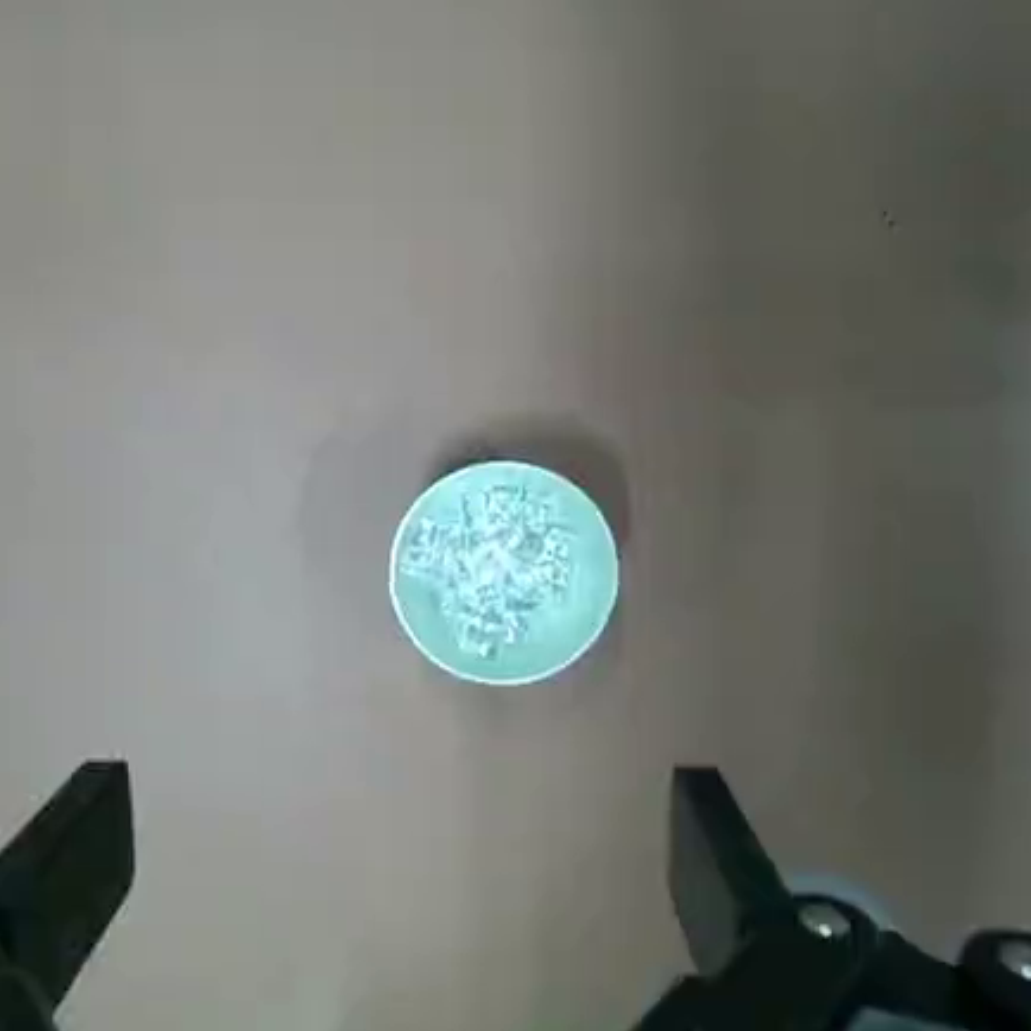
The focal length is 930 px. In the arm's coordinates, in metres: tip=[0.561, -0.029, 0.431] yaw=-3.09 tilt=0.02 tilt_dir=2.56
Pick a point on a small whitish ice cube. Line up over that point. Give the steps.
Small whitish ice cube: at (495, 561)
Going straight down, the gripper lands at: (444, 476)
Gap right in the picture ≈ 0.031 m
Gap up in the picture ≈ -0.056 m
Picture right, in the arm's axes = (cos(yaw), sin(yaw)) = (cos(-3.09), sin(-3.09)) = (-0.999, -0.052)
Picture up, in the arm's axes = (-sin(yaw), cos(yaw)) = (0.052, -0.999)
Move = gap right * picture right + gap up * picture up = 0.031 * (-0.999, -0.052) + (-0.056) * (0.052, -0.999) = (-0.034, 0.054) m
Goal = tip + move = (0.561, -0.029) + (-0.034, 0.054) = (0.527, 0.025) m
Length of the move = sqrt((-0.034)^2 + 0.054^2) = 0.064 m
Lined up before the move (within 0.02 m)? 0.064 >= 0.02, so no
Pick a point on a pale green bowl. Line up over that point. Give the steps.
Pale green bowl: at (564, 628)
Going straight down, the gripper lands at: (444, 476)
Gap right in the picture ≈ 0.073 m
Gap up in the picture ≈ -0.096 m
Picture right, in the arm's axes = (cos(yaw), sin(yaw)) = (cos(-3.09), sin(-3.09)) = (-0.999, -0.052)
Picture up, in the arm's axes = (-sin(yaw), cos(yaw)) = (0.052, -0.999)
Move = gap right * picture right + gap up * picture up = 0.073 * (-0.999, -0.052) + (-0.096) * (0.052, -0.999) = (-0.078, 0.092) m
Goal = tip + move = (0.561, -0.029) + (-0.078, 0.092) = (0.483, 0.063) m
Length of the move = sqrt((-0.078)^2 + 0.092^2) = 0.121 m
Lined up before the move (within 0.02 m)? 0.121 >= 0.02, so no
